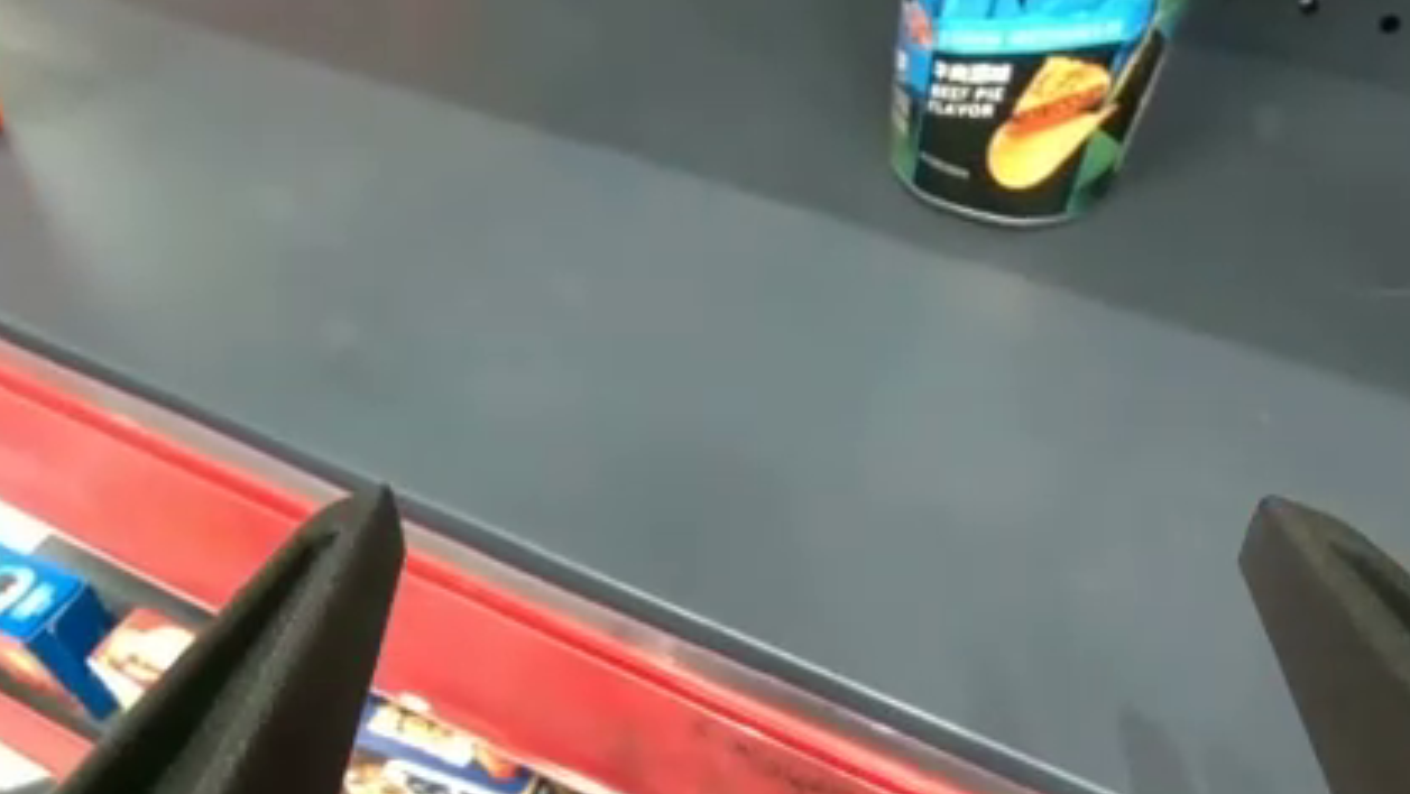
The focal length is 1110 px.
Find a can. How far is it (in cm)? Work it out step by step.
Pixel: (1031, 55)
Edge pixels: (896, 90), (1149, 90)
Size in the image = 1149 - 896 = 253 px
Actual size ~ 6.9 cm
Distance = focal length * actual size / size in the image = 1110 * 6.9 / 253 = 30.3 cm
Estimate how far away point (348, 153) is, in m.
0.339
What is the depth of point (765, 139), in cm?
35.4
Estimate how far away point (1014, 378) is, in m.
0.297
